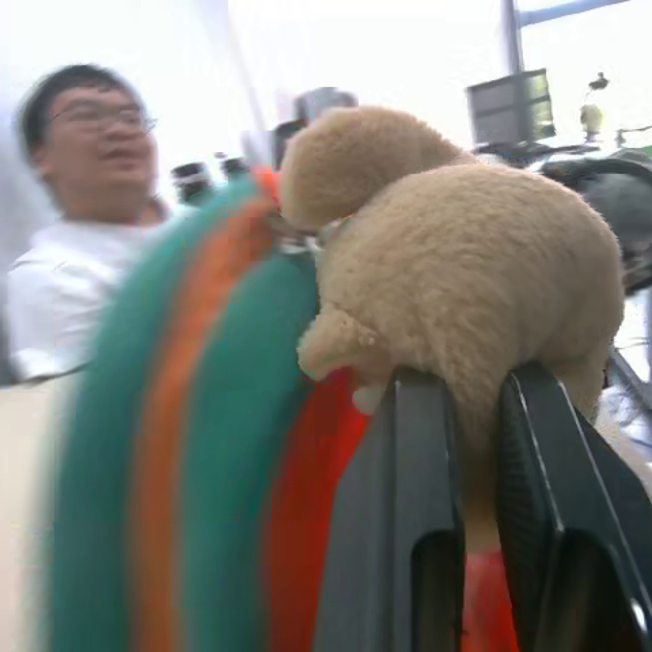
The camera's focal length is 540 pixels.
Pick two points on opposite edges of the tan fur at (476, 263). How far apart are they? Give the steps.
Real size ≈ 4.9 cm
Edge pixels: (360, 375), (559, 185)
Size in pixels = √((559 − 360)² + (375 − 185)²) = 275 px
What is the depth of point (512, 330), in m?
0.084
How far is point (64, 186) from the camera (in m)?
0.860
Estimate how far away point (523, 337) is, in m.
0.085
